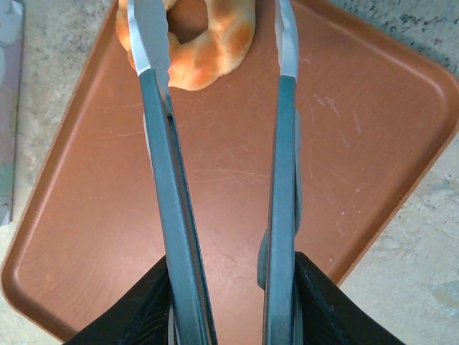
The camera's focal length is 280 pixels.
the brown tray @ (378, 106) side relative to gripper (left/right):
right
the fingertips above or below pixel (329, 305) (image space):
above
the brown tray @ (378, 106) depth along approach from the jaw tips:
14 cm
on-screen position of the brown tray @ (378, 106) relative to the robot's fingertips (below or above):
above
